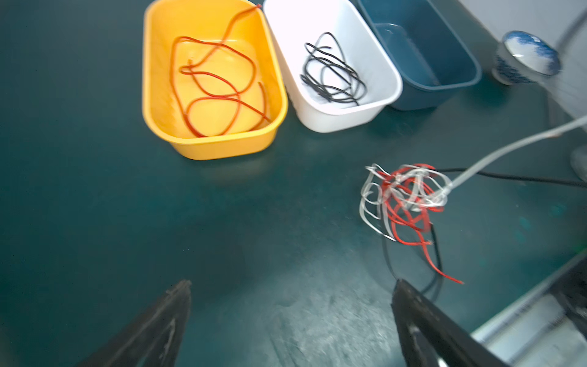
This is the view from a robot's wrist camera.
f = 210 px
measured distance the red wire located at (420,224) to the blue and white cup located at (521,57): 46.1 cm
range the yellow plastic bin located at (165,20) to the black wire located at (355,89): 31.9 cm
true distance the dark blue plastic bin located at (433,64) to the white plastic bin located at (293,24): 28.9 cm
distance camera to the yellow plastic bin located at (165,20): 30.7 cm
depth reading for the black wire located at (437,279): 26.9 cm
